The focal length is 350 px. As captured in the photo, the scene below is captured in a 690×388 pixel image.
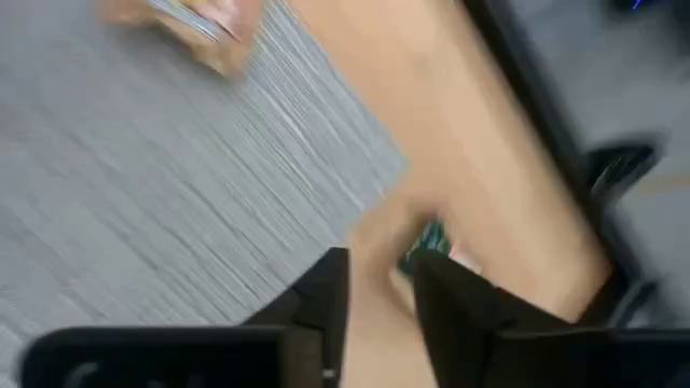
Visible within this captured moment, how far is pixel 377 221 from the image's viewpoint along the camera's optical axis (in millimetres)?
202

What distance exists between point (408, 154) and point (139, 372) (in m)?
0.193

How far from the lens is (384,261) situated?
20.1 cm

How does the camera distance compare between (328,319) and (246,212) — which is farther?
(246,212)

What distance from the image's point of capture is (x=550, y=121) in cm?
24.9

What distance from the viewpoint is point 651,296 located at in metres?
0.259

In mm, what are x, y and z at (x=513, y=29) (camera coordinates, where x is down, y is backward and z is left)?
(-113, -238, -114)

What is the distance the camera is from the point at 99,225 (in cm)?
15.3

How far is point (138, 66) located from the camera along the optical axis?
164 mm

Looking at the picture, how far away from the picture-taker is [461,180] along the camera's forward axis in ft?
0.747

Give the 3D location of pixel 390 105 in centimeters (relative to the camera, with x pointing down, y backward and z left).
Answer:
(-5.5, -21.3, -2.7)

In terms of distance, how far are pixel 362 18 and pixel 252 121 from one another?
9.5 cm

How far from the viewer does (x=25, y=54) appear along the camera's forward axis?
14.8cm

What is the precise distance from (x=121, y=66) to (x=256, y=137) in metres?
0.068

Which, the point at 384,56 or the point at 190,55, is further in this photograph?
the point at 384,56

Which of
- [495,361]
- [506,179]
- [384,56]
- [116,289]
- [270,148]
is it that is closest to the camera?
[495,361]

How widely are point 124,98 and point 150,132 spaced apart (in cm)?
1.9
